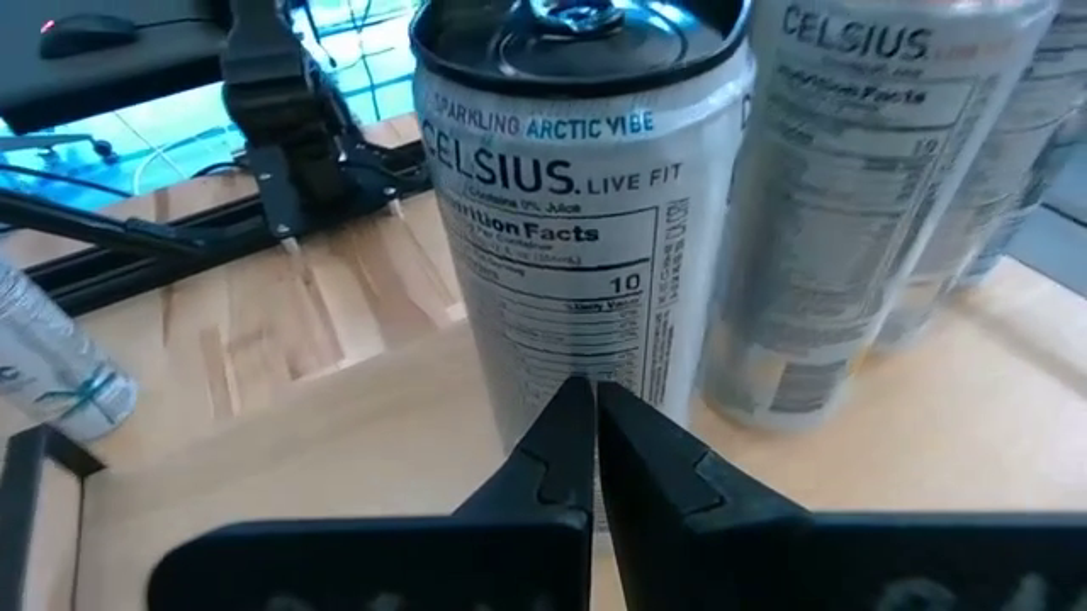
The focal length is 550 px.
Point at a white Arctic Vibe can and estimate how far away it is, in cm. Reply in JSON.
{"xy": [578, 202], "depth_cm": 8.0}
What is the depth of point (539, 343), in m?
0.104
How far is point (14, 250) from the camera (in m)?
0.558
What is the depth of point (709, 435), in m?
0.210
